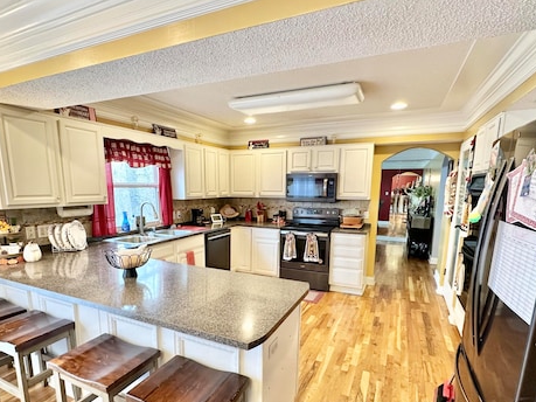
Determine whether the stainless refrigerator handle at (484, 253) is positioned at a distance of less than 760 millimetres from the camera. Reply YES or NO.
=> NO.
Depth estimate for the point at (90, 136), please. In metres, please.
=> Approximately 2.739 metres.
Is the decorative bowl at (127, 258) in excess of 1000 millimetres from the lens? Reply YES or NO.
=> YES.
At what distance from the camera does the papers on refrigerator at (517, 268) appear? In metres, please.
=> Approximately 1.146 metres.
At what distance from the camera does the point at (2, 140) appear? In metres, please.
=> Approximately 2.224 metres.
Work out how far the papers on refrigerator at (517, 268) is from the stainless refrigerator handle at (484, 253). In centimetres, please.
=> Approximately 25.6 centimetres.
